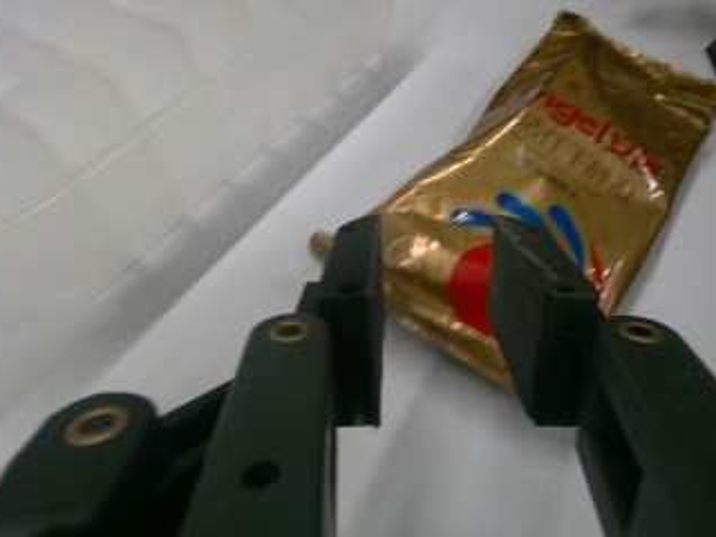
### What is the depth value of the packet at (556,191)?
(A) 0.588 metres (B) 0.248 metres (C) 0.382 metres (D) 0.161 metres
D

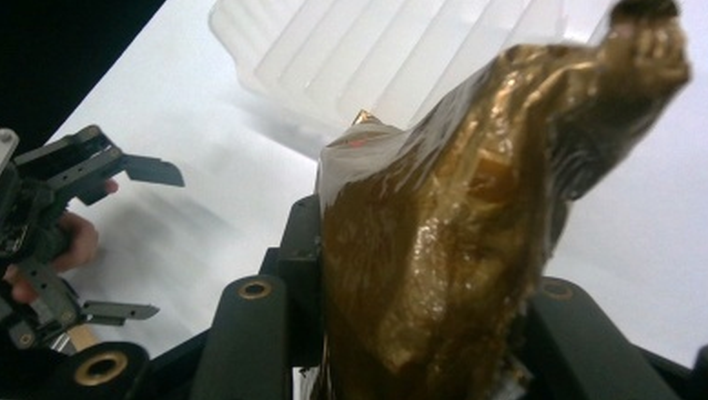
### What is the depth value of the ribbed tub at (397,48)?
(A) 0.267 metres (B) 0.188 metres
A

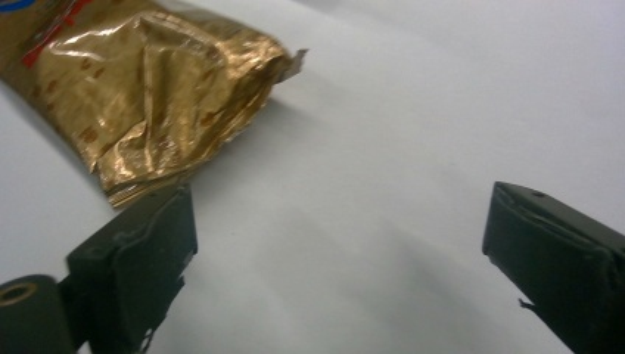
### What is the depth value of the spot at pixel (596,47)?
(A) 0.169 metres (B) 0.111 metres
A

